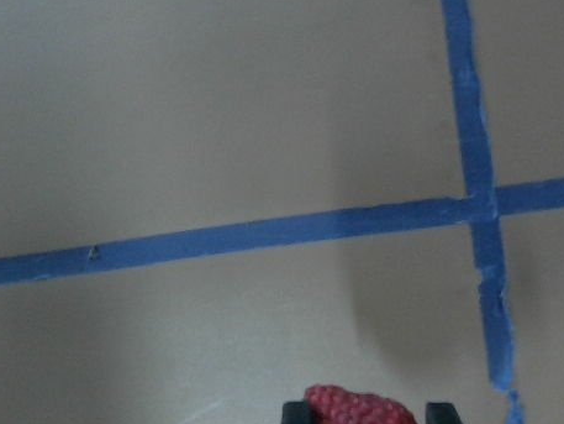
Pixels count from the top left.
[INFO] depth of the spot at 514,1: 0.18 meters
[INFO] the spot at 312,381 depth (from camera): 0.20 meters
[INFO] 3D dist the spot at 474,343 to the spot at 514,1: 0.11 meters
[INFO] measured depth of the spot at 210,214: 0.20 meters
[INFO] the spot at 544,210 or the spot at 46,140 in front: the spot at 544,210
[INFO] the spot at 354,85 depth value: 0.19 meters
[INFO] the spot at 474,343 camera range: 0.19 meters
